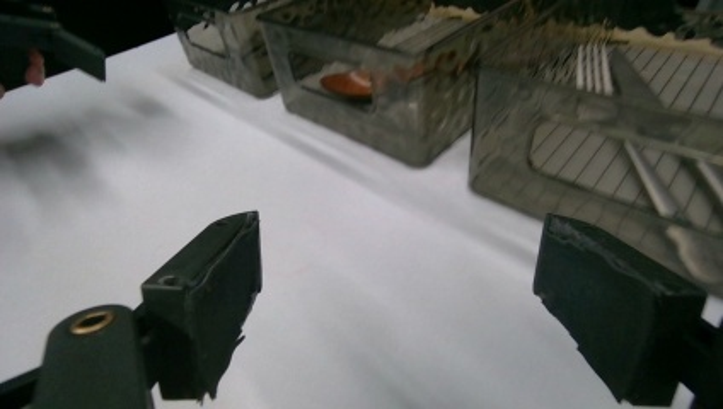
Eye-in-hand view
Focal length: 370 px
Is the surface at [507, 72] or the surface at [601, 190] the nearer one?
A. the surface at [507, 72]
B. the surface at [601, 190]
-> A.
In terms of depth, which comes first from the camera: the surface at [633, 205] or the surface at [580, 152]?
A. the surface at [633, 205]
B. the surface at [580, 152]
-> A.
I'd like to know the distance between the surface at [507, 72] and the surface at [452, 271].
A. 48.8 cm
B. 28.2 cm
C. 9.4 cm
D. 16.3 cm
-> C.
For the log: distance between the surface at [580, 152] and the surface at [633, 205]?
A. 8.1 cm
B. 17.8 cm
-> A.
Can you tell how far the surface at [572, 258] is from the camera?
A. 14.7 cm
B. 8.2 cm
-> B.
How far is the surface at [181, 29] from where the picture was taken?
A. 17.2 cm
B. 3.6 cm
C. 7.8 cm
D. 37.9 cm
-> D.
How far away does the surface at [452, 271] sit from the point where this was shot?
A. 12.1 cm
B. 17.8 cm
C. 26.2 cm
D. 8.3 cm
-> B.
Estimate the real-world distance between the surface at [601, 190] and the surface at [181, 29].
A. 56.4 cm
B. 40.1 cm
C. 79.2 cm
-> B.
